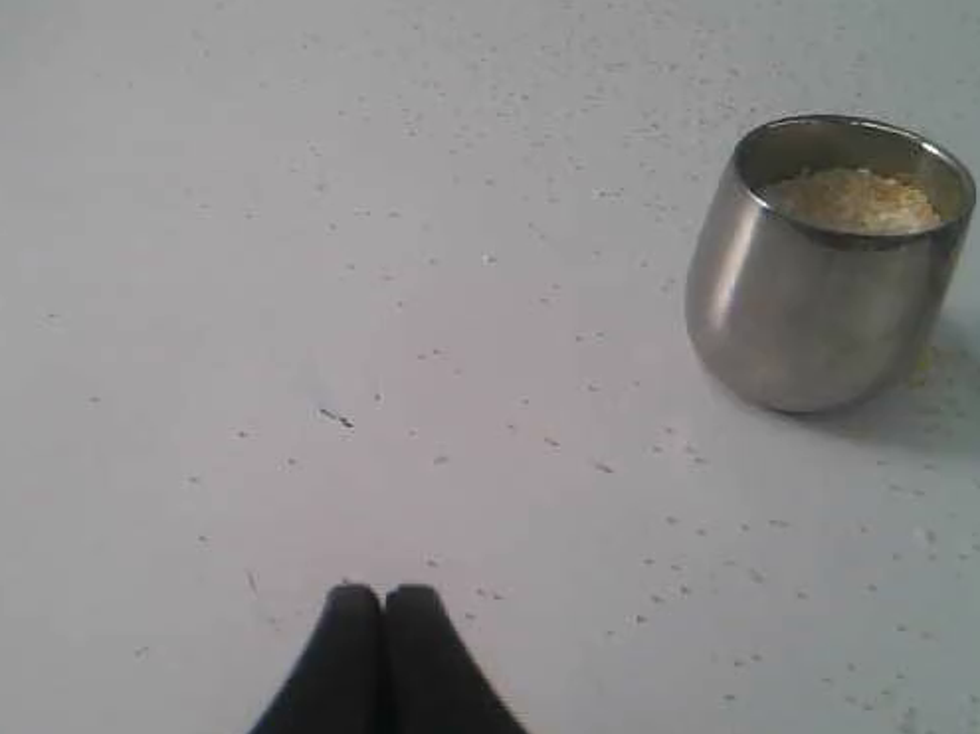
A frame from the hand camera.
Query: How far the fingers are from the small steel cup, in centimetres?
Result: 22.3
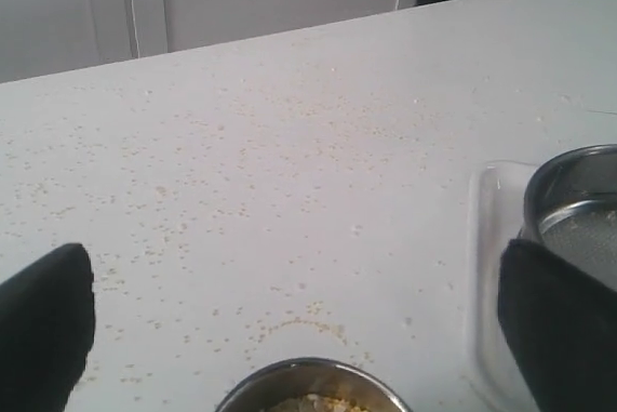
Query: How far the fingers are from the sieve near (x=579, y=198), in centimetres?
Result: 28.3
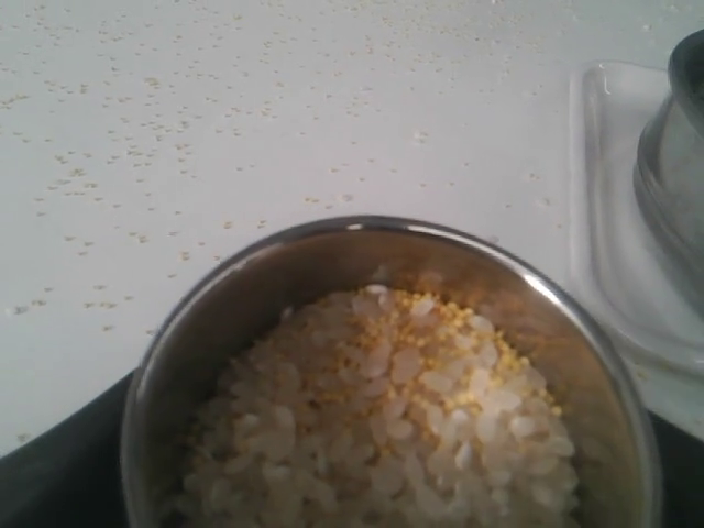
Query: How far the fingers are from the white tray near (x=617, y=277), in centimetres?
Result: 12.0
